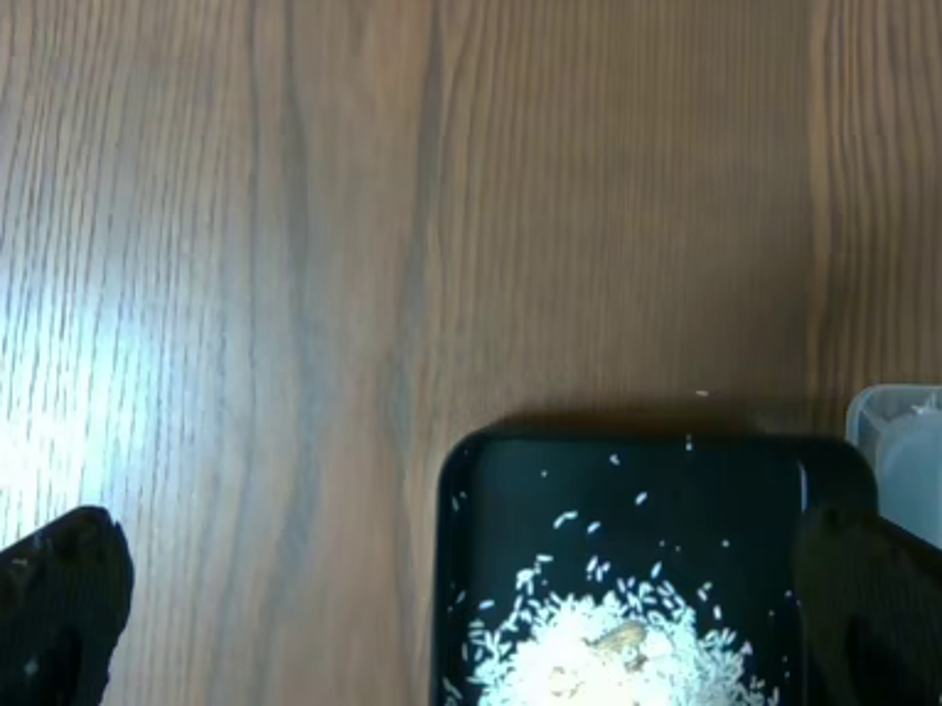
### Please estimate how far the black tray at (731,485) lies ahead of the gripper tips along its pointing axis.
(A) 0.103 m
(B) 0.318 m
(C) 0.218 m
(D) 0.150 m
C

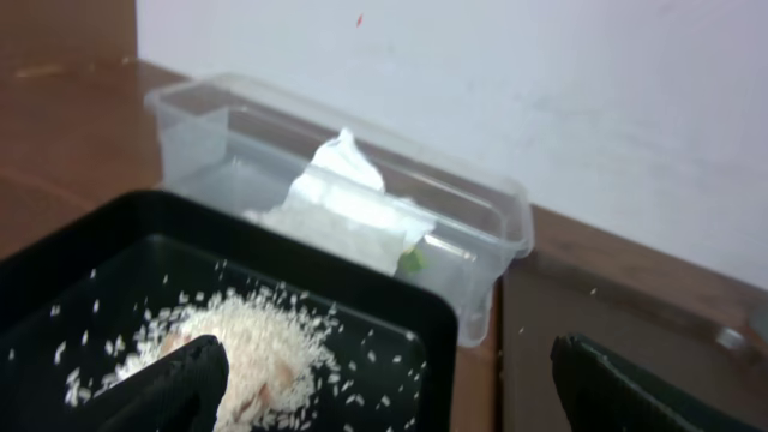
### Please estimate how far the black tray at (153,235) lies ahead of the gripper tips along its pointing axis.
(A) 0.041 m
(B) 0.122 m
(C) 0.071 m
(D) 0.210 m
D

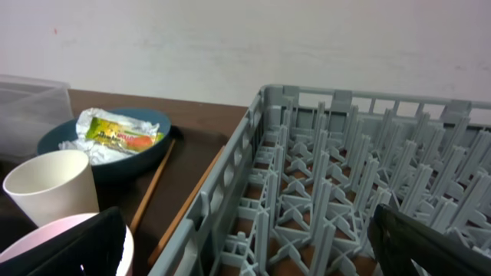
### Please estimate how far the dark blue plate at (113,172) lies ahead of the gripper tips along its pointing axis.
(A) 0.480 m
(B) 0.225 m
B

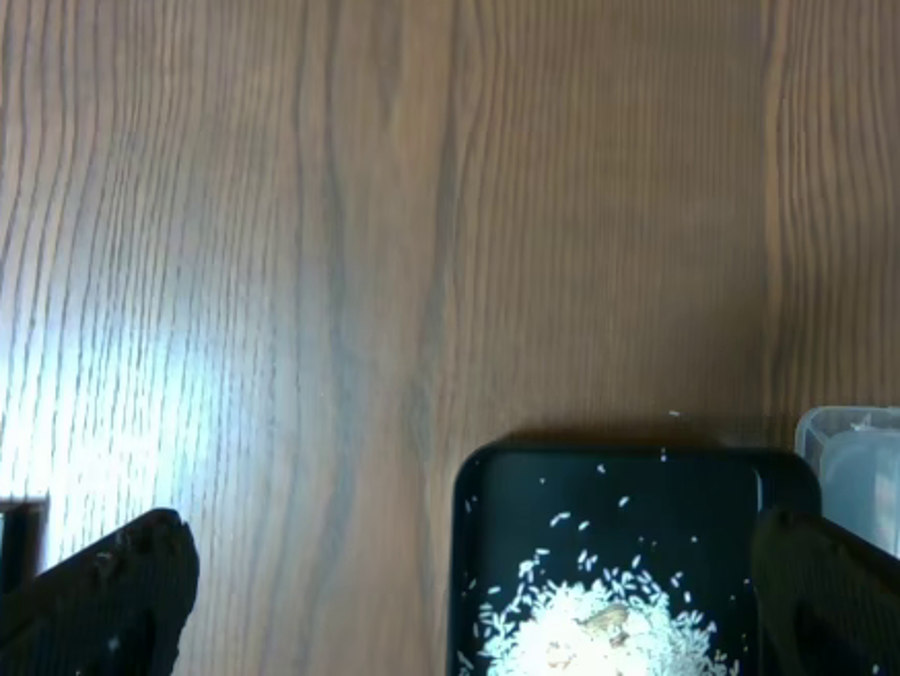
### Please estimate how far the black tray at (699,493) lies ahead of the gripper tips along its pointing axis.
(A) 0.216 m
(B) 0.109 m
A

